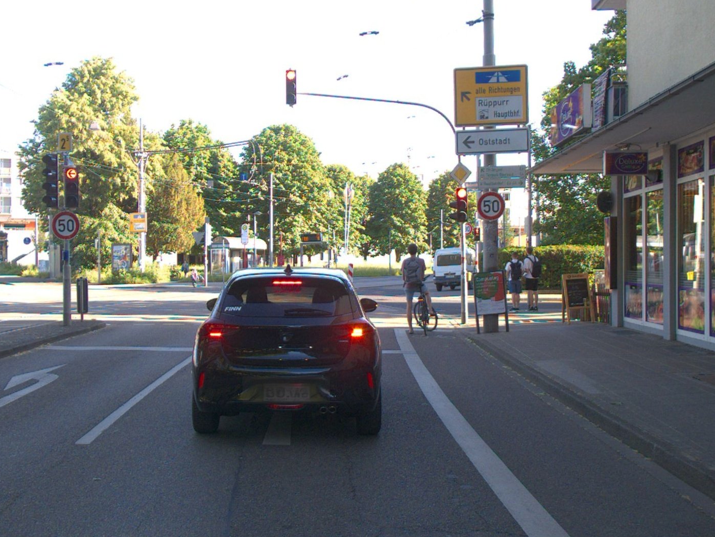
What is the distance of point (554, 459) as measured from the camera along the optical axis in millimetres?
6648

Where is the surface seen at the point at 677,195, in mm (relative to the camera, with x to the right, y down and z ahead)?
(5318, -1155, 13964)

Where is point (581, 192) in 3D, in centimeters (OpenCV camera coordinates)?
(1094, -356, 4090)

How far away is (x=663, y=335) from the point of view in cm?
1462

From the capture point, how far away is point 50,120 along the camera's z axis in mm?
56904

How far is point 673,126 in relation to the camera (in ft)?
40.8

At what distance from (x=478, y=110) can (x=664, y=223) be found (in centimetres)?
497

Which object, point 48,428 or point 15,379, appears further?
point 15,379

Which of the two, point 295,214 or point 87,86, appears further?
point 295,214

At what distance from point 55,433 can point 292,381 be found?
218cm

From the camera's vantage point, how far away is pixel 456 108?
698 inches

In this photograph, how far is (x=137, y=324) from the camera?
1925 cm

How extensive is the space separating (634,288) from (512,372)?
19.8 ft

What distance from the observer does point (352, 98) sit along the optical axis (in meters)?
20.8

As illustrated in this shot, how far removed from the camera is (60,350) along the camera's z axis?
538 inches

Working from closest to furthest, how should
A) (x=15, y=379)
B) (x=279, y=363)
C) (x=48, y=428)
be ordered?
1. (x=279, y=363)
2. (x=48, y=428)
3. (x=15, y=379)

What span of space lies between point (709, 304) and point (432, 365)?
4.28m

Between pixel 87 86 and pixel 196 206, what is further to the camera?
pixel 196 206

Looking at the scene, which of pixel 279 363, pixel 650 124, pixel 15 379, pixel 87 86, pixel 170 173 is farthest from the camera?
pixel 170 173

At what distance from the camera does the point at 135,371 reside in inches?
446

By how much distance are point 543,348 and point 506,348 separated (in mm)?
583

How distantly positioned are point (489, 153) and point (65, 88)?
50058mm

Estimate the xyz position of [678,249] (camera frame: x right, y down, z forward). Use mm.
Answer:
(5316, -292, 13943)
